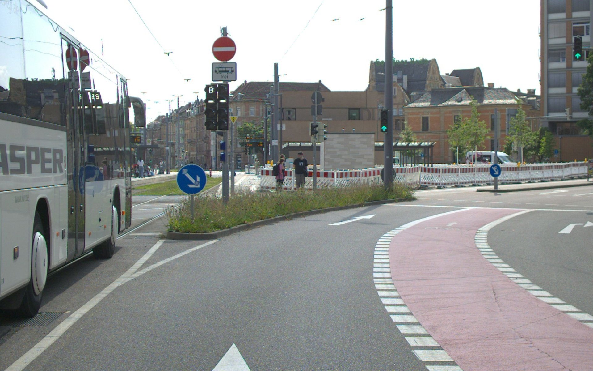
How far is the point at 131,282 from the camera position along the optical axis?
13.4 m

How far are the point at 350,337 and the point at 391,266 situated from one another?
6759 millimetres

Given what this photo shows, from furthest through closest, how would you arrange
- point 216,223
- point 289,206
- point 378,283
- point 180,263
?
1. point 289,206
2. point 216,223
3. point 180,263
4. point 378,283

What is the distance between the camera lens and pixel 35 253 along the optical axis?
9532 millimetres

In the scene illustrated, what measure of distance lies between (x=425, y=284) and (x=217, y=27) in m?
12.8

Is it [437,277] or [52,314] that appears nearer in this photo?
[52,314]

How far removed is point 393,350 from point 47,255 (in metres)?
3.51

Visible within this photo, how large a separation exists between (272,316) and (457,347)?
2321 millimetres

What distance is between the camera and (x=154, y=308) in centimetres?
1111

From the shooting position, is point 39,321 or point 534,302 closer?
point 39,321

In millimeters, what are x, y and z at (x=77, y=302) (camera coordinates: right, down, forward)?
(-2339, 1293, 11400)

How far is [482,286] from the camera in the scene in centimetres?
1394

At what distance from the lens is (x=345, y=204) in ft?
103

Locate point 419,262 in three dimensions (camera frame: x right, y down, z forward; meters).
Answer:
(1.97, 1.27, 16.71)

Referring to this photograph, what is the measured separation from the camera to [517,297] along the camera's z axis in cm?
1268

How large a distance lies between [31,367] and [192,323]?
8.31ft

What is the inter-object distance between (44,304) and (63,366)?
2.33m

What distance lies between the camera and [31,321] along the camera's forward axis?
10111 mm

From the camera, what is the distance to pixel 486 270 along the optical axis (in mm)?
15683

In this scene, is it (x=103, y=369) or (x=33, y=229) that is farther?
(x=33, y=229)

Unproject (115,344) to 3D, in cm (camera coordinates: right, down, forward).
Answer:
(-152, 137, 898)

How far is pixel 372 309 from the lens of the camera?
37.6 feet

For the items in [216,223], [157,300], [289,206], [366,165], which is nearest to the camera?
[157,300]
